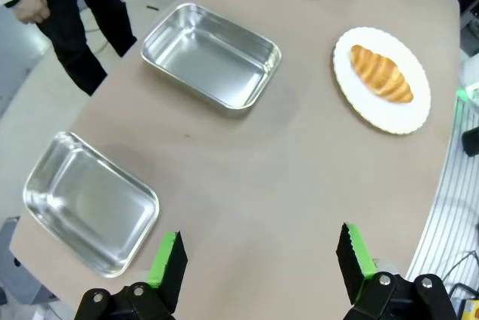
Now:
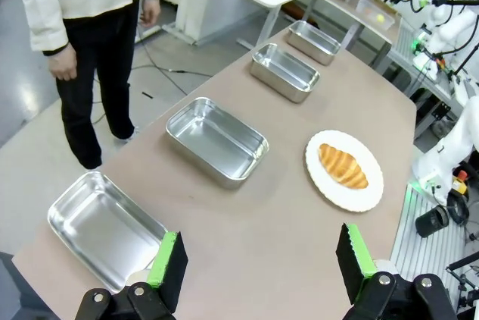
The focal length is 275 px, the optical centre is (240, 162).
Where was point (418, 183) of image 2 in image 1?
[464, 91]
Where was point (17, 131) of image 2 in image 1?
[23, 82]
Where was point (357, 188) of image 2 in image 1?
[400, 102]
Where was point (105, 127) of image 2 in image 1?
[112, 52]
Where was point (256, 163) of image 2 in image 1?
[268, 78]
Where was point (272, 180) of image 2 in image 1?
[292, 99]
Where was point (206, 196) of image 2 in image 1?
[206, 131]
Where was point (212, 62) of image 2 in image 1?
out of view
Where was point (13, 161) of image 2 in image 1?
[25, 113]
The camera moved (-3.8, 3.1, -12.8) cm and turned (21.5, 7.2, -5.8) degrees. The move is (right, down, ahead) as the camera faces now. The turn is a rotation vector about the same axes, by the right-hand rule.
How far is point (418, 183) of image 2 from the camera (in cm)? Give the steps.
Match in image 1: (464, 91)
Lens distortion: too large to triangulate
Depth: about 90.1 cm
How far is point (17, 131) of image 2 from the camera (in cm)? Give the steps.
Match in image 1: (23, 82)
Lens distortion: too large to triangulate
Depth: about 133.9 cm
